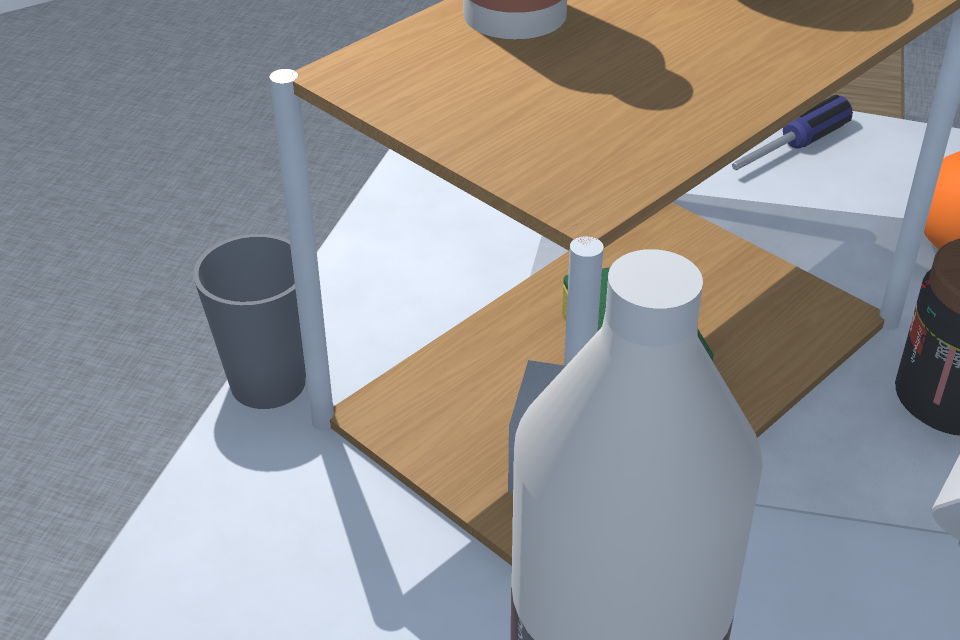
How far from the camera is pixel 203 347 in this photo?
225.9 cm

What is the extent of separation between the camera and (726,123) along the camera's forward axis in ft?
2.033

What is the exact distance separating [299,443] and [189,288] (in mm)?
1637

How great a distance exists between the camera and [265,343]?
78.0 centimetres

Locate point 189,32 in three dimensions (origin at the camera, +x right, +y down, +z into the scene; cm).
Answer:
(-67.4, -66.7, 308.9)

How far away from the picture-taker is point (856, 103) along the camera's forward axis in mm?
1974

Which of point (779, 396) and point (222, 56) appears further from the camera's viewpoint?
point (222, 56)

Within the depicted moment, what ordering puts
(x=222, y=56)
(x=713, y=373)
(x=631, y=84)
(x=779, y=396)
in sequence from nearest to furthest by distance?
(x=713, y=373), (x=631, y=84), (x=779, y=396), (x=222, y=56)

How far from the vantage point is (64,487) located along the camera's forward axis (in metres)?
2.019

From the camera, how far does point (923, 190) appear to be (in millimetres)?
801

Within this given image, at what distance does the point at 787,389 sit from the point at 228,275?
349mm

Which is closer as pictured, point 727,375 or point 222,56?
point 727,375

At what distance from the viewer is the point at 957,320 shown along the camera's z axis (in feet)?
2.456

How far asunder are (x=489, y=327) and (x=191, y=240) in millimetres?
1717

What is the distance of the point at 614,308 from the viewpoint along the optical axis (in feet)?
1.386

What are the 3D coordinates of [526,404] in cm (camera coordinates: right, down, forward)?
(2.6, 4.7, 73.4)

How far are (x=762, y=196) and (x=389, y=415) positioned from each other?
0.357m
